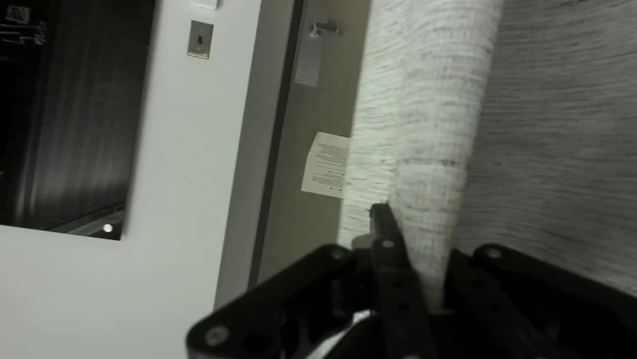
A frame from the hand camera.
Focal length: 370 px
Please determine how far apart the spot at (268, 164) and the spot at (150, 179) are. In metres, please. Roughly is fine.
Estimated: 0.5 m.

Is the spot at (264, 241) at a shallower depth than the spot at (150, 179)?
No.

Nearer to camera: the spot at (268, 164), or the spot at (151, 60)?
Going with the spot at (151, 60).

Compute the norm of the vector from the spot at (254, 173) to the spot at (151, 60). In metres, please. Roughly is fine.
Roughly 0.5 m.

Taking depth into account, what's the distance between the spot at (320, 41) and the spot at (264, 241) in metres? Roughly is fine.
I'd say 0.9 m.

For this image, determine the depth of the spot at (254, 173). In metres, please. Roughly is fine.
I'd estimate 1.5 m.

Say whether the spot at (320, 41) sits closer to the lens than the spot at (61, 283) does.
No.

